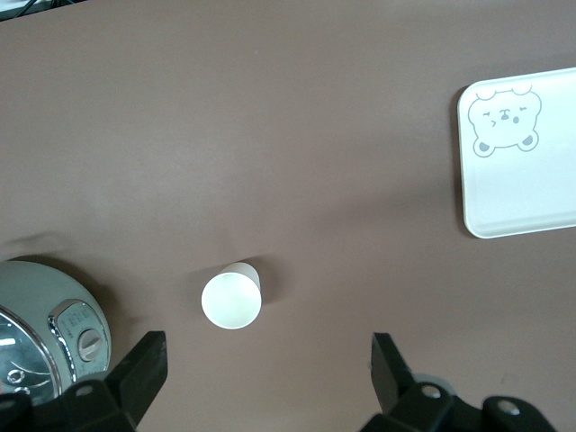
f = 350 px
- the cup located at <231, 300> z-depth: 44.9 cm.
- point <246, 173> observed depth: 50.3 cm.
- point <143, 130> z distance from camera: 49.2 cm.
- 3D dist point <371, 331> to the cup located at <231, 300>: 23.3 cm.
- farther from lens, point <561, 392> or point <168, 50>: Point <561, 392>.
- estimated depth of point <194, 274>: 52.8 cm.
- point <533, 63> z-depth: 47.7 cm.
- est. distance point <561, 392> to point <194, 274>: 61.2 cm.
